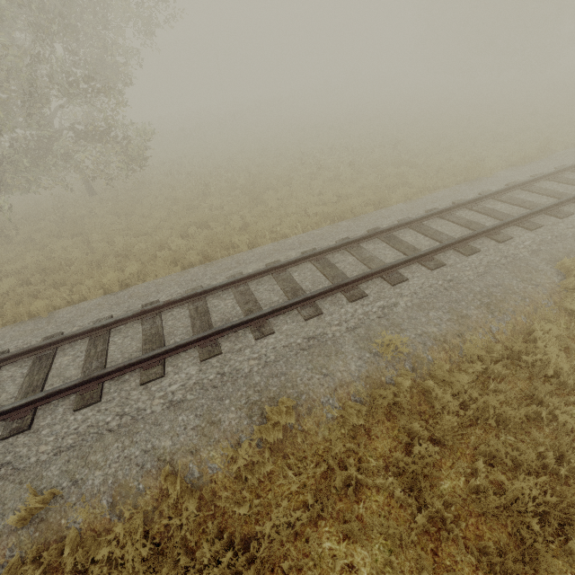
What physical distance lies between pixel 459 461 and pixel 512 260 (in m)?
5.05

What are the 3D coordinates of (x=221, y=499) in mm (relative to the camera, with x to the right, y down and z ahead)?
(-940, 3013, 4094)

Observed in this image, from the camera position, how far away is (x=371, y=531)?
355 centimetres

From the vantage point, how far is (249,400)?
15.7ft

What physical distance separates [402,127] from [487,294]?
20.1 meters

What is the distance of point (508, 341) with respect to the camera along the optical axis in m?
5.50

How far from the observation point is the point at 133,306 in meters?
7.08

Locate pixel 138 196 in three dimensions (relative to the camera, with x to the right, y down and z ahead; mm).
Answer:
(-8323, -5105, 16094)

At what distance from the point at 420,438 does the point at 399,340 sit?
1495 millimetres

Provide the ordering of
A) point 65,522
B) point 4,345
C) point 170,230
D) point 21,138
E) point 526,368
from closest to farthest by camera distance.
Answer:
point 65,522 < point 526,368 < point 4,345 < point 170,230 < point 21,138

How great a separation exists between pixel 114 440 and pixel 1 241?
45.5 feet

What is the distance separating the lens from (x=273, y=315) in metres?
6.02

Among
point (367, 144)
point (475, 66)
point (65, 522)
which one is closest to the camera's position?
point (65, 522)

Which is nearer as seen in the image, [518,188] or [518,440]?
[518,440]

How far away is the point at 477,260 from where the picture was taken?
677cm

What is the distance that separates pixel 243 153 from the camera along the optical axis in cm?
2134

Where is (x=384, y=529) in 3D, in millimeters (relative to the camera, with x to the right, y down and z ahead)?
(1213, 3012, 3576)

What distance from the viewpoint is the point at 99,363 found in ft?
18.4

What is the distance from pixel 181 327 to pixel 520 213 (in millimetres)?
9651

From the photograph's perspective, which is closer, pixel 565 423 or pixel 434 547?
pixel 434 547

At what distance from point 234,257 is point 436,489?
7.07 meters

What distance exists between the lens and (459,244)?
721 centimetres

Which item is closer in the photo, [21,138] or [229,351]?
[229,351]
